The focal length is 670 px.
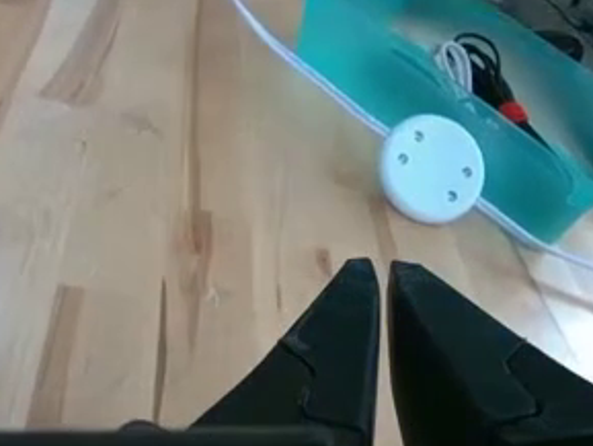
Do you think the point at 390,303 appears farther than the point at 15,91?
No

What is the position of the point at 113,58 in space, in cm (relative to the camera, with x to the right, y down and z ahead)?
(-11.5, -10.4, 42.5)

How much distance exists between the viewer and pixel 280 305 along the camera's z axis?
1.064 feet

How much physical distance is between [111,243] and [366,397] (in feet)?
0.87

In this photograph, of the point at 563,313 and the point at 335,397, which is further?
the point at 563,313

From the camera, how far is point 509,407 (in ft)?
0.20

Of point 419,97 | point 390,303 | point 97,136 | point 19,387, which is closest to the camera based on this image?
point 390,303

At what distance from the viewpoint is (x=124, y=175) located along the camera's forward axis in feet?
1.15

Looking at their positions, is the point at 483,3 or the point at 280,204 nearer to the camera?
the point at 280,204

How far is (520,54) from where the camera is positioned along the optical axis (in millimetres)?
573

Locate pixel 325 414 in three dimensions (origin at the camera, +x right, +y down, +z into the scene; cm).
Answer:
(0.3, 1.7, 6.1)

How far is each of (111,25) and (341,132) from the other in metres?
0.17

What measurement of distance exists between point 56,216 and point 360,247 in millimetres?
159

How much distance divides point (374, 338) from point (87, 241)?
25.5 cm

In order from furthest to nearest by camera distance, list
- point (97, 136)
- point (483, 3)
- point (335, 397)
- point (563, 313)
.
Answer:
1. point (483, 3)
2. point (563, 313)
3. point (97, 136)
4. point (335, 397)

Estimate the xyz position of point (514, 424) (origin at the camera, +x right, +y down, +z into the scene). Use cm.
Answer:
(1.9, 1.8, 5.9)

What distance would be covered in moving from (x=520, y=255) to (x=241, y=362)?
21.8cm

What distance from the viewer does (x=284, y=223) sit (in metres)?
0.37

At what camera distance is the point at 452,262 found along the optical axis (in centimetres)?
39.7

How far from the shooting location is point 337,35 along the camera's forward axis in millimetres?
472

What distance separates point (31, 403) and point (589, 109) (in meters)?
0.48

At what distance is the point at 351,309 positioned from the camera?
0.09 metres

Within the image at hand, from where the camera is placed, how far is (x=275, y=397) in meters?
0.06
